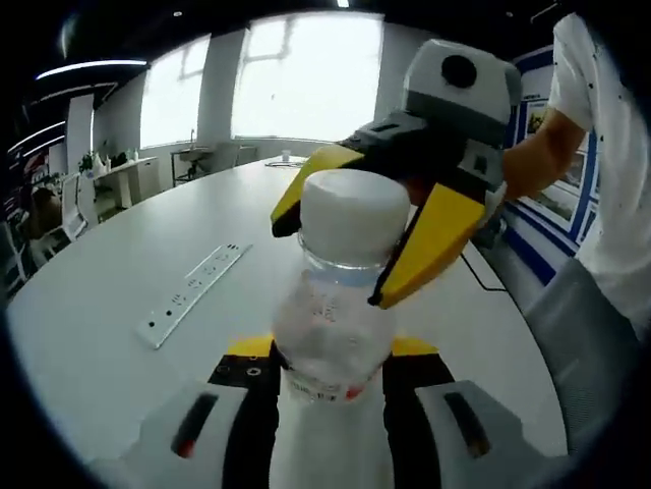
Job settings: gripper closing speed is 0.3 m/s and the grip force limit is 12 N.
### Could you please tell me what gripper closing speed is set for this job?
The gripper closing speed is set to 0.3 m/s.

### How far does the camera sit from the white power strip at <193, 290>?
Approx. 0.273 m

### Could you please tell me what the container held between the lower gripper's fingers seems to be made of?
It seems to be made of clear plastic.

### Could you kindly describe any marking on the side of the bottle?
There is some red printing on its side.

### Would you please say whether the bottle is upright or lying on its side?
It is upright.

